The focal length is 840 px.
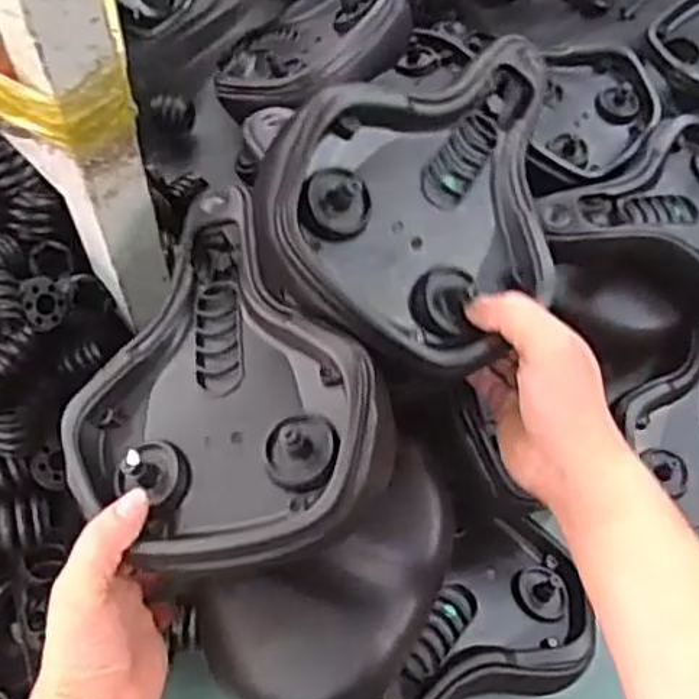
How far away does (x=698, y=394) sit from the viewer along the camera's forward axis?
749 millimetres

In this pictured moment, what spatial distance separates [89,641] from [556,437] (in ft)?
0.91

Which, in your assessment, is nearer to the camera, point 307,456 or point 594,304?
point 307,456

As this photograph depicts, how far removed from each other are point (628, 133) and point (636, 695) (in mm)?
609

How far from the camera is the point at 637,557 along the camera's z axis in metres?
0.45

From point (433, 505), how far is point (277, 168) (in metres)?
0.22

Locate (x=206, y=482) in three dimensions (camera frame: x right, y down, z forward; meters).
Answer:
(-0.082, 0.075, 0.479)

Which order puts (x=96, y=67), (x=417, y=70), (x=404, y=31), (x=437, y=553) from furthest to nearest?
(x=417, y=70)
(x=404, y=31)
(x=437, y=553)
(x=96, y=67)

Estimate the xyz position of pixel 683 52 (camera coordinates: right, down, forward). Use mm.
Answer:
(380, -337, 946)

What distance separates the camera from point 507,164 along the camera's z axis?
1.719 ft

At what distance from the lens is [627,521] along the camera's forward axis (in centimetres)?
45.3

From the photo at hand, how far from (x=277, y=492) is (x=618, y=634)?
0.19 meters

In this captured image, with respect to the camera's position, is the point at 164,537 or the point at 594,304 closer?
the point at 164,537

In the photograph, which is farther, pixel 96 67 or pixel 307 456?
pixel 307 456

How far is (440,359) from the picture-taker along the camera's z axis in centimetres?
48.1

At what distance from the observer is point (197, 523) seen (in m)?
0.47

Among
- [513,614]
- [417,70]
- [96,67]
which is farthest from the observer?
[417,70]

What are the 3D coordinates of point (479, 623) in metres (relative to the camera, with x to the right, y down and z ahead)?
(0.094, 0.198, 0.622)

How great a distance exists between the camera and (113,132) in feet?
1.50

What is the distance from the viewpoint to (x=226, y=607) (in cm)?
52.5

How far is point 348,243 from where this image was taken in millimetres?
484

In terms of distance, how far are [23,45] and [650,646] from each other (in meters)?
0.42

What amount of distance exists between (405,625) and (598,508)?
0.443ft
